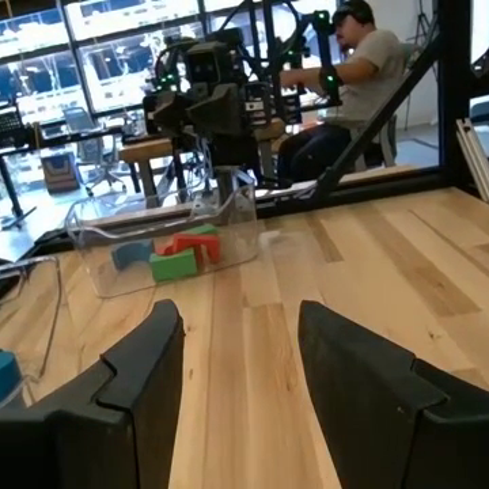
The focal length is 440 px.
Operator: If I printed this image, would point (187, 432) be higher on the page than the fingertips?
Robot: No.
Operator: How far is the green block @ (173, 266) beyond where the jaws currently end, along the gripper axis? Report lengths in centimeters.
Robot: 38.4 cm in the pointing direction.
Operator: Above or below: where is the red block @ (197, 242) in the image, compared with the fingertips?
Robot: The red block @ (197, 242) appears above the fingertips in the image.
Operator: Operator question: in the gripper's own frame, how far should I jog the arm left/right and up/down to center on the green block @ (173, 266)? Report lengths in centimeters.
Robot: The sideways and vertical offset from the gripper's axis to the green block @ (173, 266) is 4.3 cm to the left and 14.1 cm down.
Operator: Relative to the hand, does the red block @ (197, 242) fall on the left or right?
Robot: Left for the red block @ (197, 242).
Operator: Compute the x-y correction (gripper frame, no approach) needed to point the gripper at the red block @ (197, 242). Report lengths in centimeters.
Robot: In gripper coordinates, pointing the fingers straight at the red block @ (197, 242) calls for a shift of 1.4 cm to the left and 11.2 cm down.
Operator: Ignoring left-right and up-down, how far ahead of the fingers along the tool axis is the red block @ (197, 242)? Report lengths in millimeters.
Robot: 387 mm in the pointing direction.
